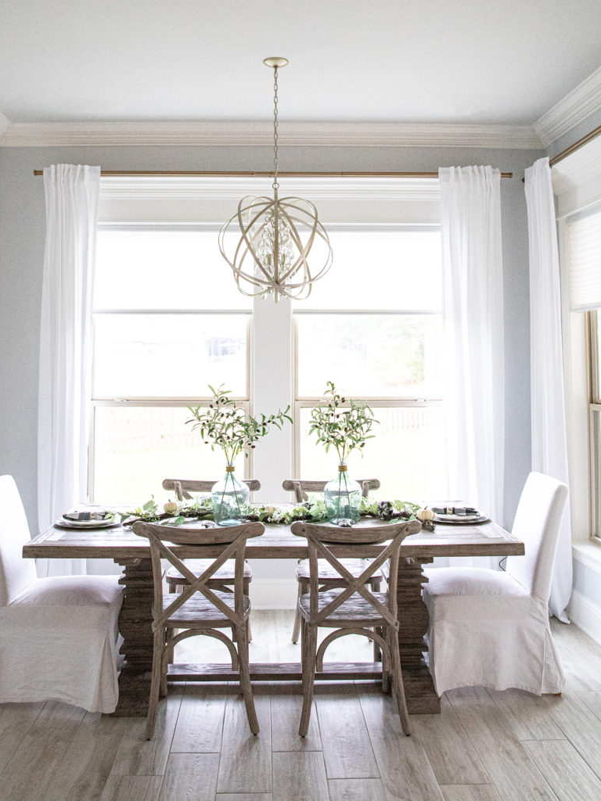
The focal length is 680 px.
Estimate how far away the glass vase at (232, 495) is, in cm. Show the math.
Edge pixels: (230, 464), (230, 525)
True size ≈ 26.7 cm
Size in the image = 525 - 464 = 61 px
Distance from the camera = focal length * true size / size in the image = 680 * 26.7 / 61 = 297.6 cm
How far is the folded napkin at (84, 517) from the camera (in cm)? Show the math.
Edge pixels: (62, 517), (113, 517)
True size ≈ 22.9 cm
Size in the image = 113 - 62 = 51 px
Distance from the camera = focal length * true size / size in the image = 680 * 22.9 / 51 = 305.3 cm
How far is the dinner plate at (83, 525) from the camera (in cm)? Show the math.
Edge pixels: (53, 523), (120, 524)
True size ≈ 29.2 cm
Size in the image = sqrt((120 - 53)^2 + (524 - 523)^2) = 67 px
Distance from the camera = focal length * true size / size in the image = 680 * 29.2 / 67 = 296.4 cm
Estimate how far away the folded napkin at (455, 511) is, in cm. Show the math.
Edge pixels: (432, 511), (479, 511)
True size ≈ 22.0 cm
Size in the image = 479 - 432 = 47 px
Distance from the camera = focal length * true size / size in the image = 680 * 22.0 / 47 = 318.3 cm
